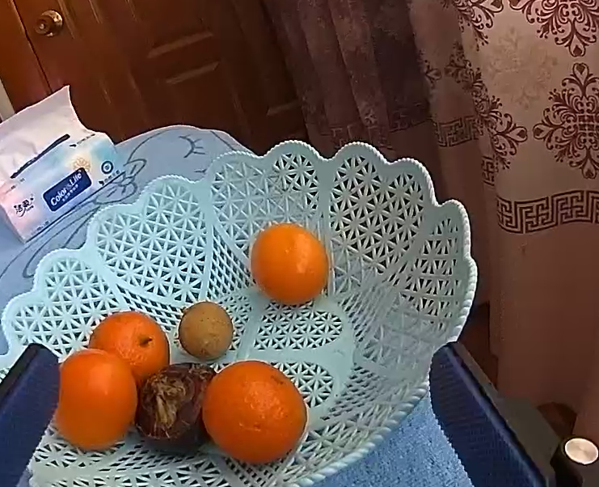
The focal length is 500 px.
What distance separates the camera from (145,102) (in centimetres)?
127.2

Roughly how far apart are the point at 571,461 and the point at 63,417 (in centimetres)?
17.5

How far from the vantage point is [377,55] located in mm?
854

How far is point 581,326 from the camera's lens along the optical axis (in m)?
0.690

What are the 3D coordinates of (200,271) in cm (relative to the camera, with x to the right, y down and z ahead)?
(-5.7, 1.7, 28.7)

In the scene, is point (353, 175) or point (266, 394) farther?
point (353, 175)

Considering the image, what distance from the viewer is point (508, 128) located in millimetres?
563

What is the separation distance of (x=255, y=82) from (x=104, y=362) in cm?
121.2

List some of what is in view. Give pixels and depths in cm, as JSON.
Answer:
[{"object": "basket", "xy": [376, 201], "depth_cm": 24.8}, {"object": "small tan round fruit", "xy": [206, 330], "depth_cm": 22.3}]

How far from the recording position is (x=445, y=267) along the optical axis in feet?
0.627

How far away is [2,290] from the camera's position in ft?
1.126

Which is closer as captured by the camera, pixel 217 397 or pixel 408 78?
pixel 217 397

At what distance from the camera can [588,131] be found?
1.766 feet

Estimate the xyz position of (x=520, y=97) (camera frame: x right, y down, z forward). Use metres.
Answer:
(0.268, -0.168, 0.537)

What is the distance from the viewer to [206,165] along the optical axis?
44.0cm

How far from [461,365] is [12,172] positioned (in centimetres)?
45.8

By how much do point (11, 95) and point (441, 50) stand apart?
1131mm

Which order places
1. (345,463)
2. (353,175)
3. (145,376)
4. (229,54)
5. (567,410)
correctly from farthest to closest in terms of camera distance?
(229,54), (567,410), (353,175), (145,376), (345,463)
